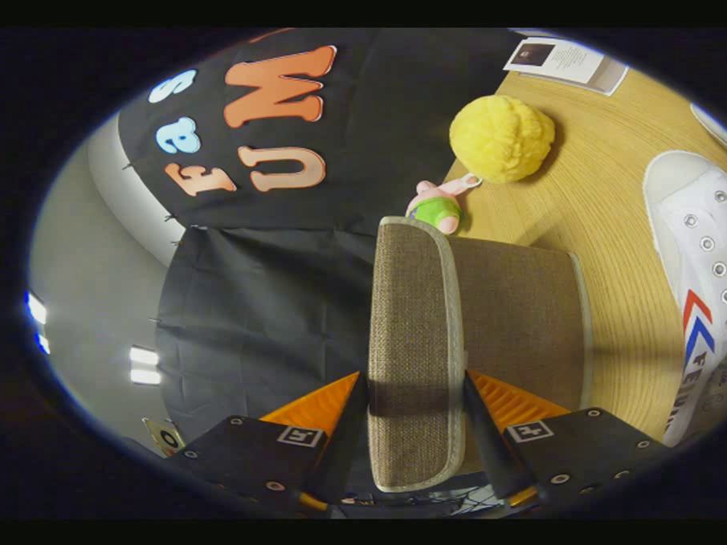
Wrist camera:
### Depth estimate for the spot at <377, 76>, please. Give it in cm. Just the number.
39.0

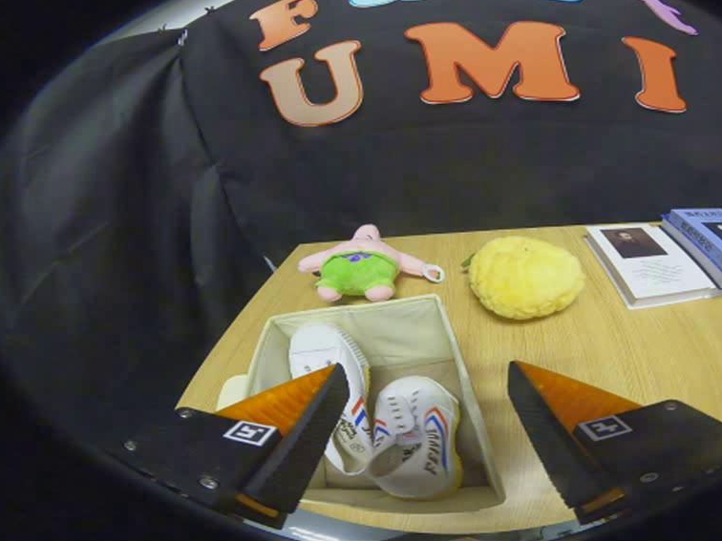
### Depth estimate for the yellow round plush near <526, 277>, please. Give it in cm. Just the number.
31.3

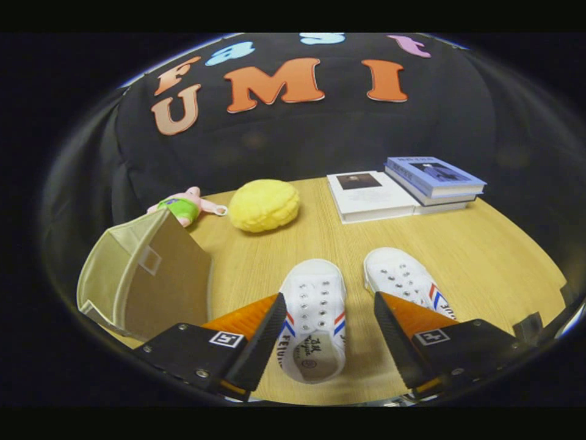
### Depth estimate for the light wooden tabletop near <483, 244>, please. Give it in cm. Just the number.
21.9

